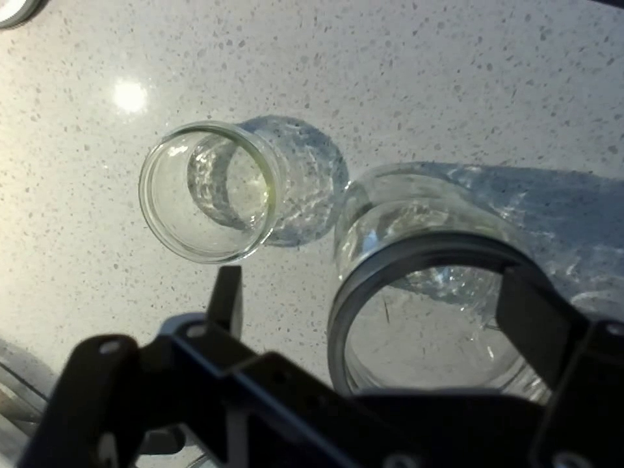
Prompt: Depth of the spot at pixel column 171, row 168 from the viewer in cm? Reply in plain English.
Response: By my estimate, the spot at pixel column 171, row 168 is 33.5cm from the camera.

Prompt: What's the depth of the spot at pixel column 298, row 347 in this frame in cm? Reply in plain English.
Response: The spot at pixel column 298, row 347 sits 37.1cm from the camera.

Prompt: Depth reading at the spot at pixel column 92, row 38 in cm? Reply in plain English.
Response: From where the picture was taken, the spot at pixel column 92, row 38 is about 31.5cm away.

Prompt: What's the depth to the spot at pixel column 227, row 208 in cm? Reply in plain English.
Response: The photo places the spot at pixel column 227, row 208 at a depth of 34.1cm.

